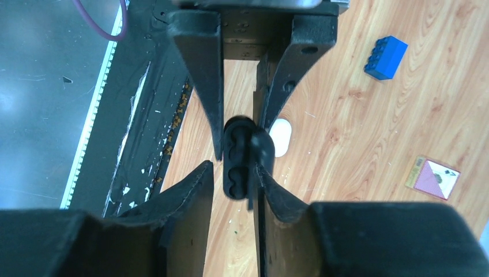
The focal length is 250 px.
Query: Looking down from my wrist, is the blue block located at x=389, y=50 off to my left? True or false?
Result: False
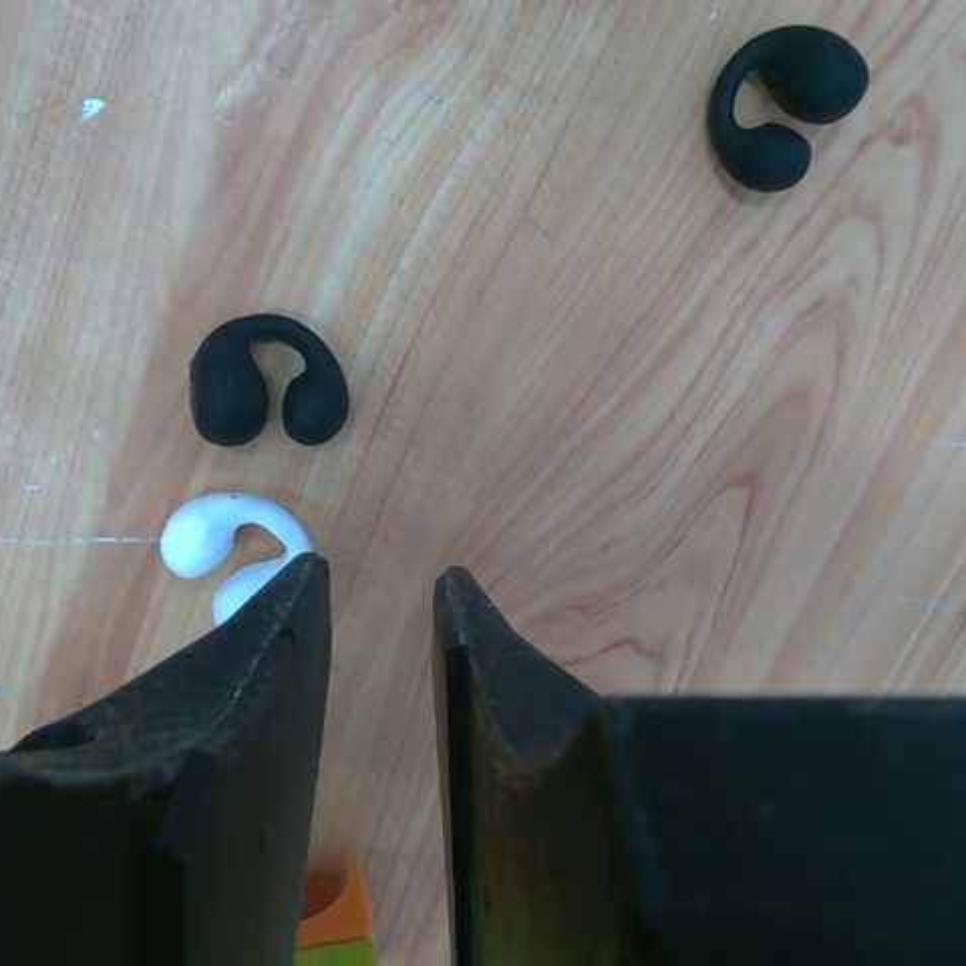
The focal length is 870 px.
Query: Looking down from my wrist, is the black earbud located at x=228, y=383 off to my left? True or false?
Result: True
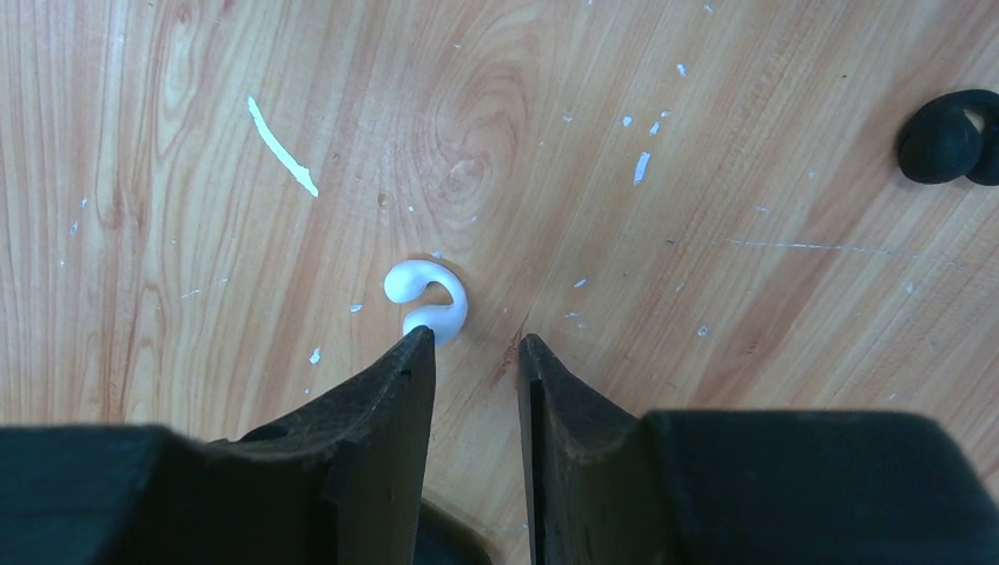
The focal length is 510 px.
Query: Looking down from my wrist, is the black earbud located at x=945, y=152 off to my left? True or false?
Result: False
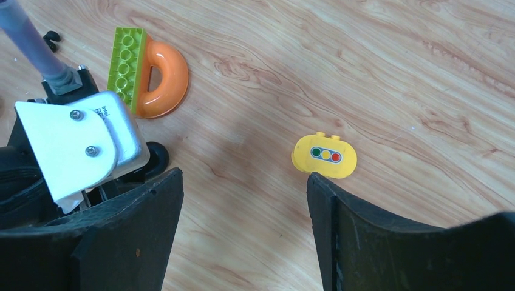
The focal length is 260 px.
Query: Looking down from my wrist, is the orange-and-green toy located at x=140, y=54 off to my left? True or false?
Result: True
